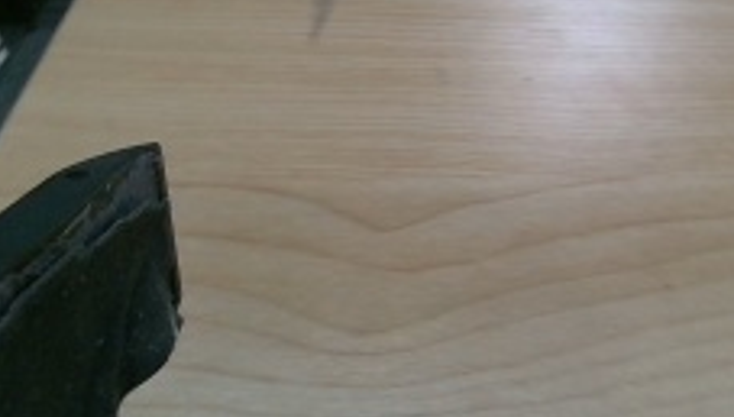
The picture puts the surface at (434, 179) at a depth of 15.8 cm.
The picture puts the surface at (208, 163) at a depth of 16.3 cm.
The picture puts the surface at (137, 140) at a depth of 16.7 cm.
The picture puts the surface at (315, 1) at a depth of 20.2 cm.
